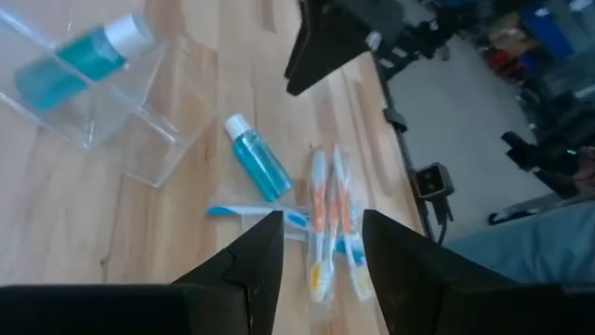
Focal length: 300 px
The real width of the white cap at (128, 33) is roughly 25 millimetres.
